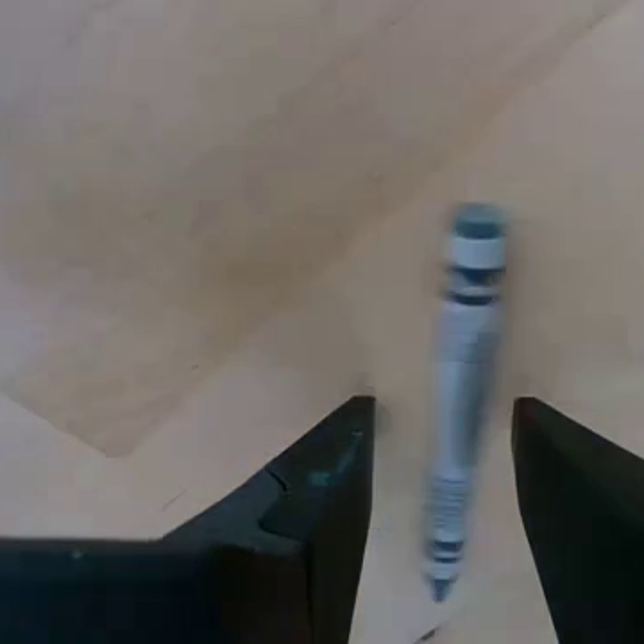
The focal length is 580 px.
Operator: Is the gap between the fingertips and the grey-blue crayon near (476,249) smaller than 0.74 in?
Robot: no
